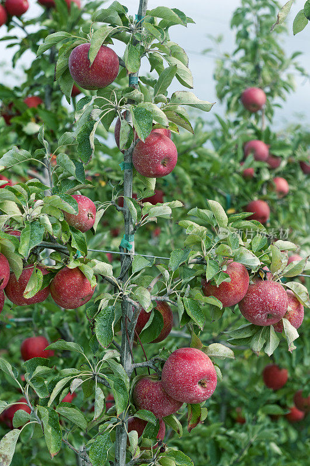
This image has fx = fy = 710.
Question: What gripper opening do I need for the ripe red apple @ 189,376 (m)? Format: JSON
Answer: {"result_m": 0.076}

Question: What distance separates the ripe red apple @ 189,376 from the camera (m)? Format: JSON
Answer: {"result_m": 0.960}

